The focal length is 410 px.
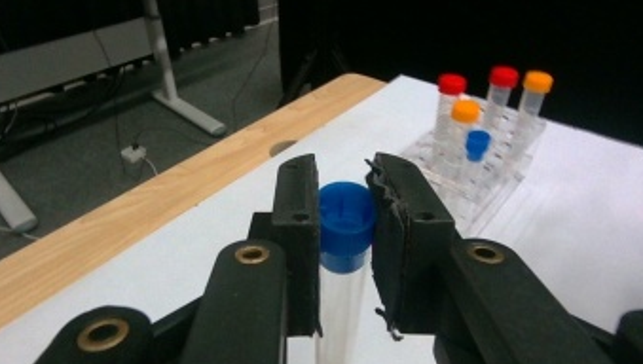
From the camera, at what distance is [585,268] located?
35.4 cm

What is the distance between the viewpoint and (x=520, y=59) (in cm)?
93.8

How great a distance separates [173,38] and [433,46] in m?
1.595

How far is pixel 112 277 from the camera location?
0.335m

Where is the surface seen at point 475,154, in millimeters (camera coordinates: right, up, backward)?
(110, 20, -301)

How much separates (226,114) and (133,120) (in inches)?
15.48

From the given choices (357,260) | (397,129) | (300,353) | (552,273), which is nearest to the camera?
(357,260)

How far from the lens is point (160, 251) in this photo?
35.8 centimetres

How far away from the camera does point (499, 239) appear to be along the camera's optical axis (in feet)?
1.240

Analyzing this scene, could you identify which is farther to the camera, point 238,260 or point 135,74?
point 135,74

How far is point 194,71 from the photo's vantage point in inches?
83.68

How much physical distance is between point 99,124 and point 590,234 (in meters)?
1.784

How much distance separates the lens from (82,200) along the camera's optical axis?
4.355 ft

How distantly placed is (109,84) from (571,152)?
204.4 cm

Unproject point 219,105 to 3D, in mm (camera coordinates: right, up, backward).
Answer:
(-462, 346, -1834)

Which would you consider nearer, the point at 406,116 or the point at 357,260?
the point at 357,260

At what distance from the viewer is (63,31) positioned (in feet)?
5.320

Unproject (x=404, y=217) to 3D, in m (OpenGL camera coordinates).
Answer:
(0.015, -0.006, -0.077)

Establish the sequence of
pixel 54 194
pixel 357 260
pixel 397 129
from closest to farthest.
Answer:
pixel 357 260 < pixel 397 129 < pixel 54 194

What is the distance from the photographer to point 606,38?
79.2 cm

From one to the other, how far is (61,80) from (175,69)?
748mm

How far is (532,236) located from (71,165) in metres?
1.552
